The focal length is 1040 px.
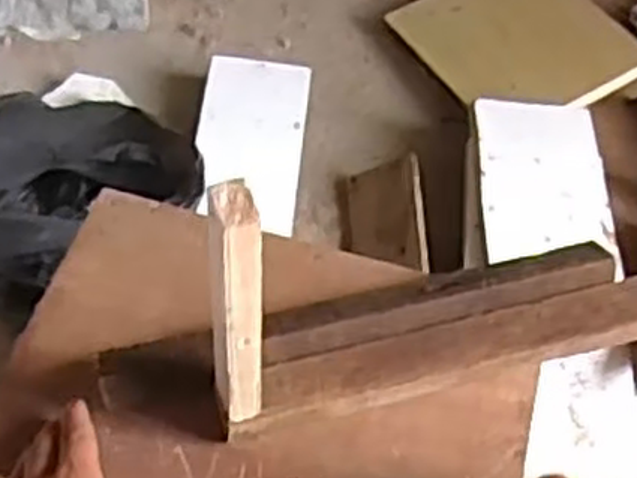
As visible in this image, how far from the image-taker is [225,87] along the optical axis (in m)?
1.041

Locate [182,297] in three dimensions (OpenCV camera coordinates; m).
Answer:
(-0.087, 0.037, 0.661)

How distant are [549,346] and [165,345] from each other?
24.0 cm

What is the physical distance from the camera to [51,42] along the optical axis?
1.125 m

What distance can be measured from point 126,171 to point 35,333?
332 millimetres

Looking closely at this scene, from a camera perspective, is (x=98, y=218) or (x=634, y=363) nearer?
(x=98, y=218)

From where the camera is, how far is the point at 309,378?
61.1 cm

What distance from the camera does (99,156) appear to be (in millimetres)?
943

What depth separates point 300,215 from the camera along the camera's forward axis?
3.259ft

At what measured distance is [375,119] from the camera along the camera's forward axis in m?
1.074

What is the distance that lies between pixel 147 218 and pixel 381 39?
51.9 centimetres

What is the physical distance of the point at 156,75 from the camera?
3.548ft

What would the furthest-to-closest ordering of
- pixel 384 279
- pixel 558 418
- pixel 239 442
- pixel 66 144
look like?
pixel 66 144 → pixel 558 418 → pixel 384 279 → pixel 239 442

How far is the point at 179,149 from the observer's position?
3.046 feet

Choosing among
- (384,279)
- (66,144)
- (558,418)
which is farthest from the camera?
(66,144)

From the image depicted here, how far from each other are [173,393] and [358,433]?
11.4 cm

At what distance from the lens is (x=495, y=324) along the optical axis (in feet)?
2.071

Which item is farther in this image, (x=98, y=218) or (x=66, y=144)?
(x=66, y=144)

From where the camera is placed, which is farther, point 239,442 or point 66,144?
point 66,144

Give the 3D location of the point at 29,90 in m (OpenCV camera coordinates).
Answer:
(-0.289, -0.148, 1.041)

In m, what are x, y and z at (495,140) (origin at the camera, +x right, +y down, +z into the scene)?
(0.168, -0.094, 0.995)

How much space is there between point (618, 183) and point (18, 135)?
1.842 ft

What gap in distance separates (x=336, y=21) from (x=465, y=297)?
587mm
